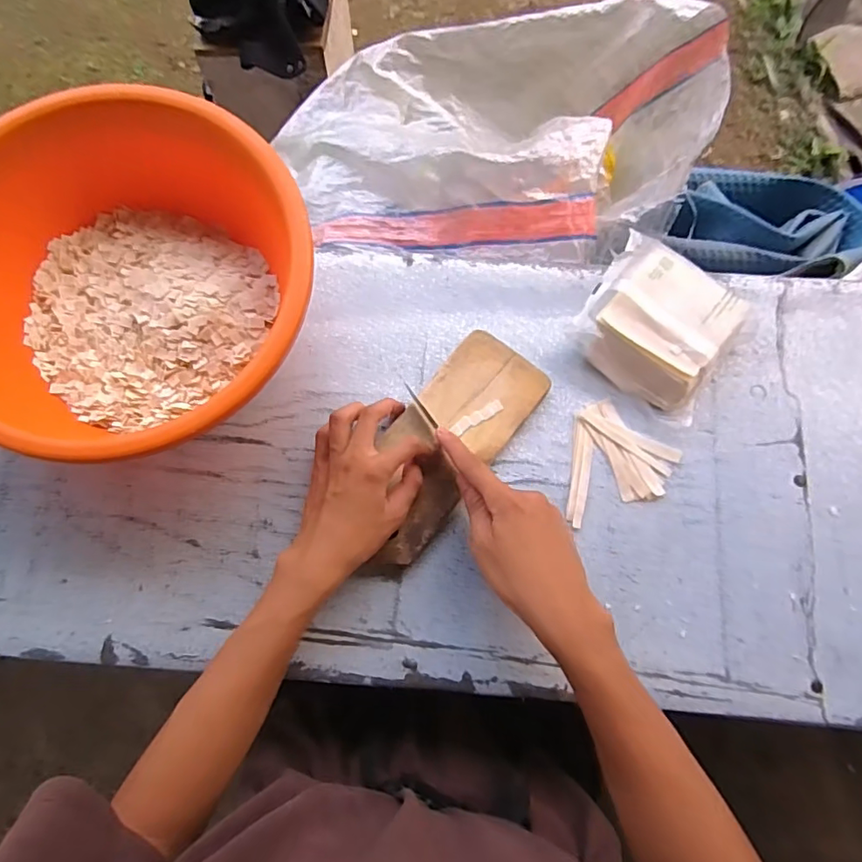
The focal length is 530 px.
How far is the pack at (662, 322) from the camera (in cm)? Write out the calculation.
Opposite edges: (697, 266), (616, 387)
True size ≈ 13.3 cm
Size in pixels = √((697 - 616)² + (387 - 266)²) = 146 px
Distance = focal length × true size / size in pixels = 530 × 13.3 / 146 = 48.3 cm
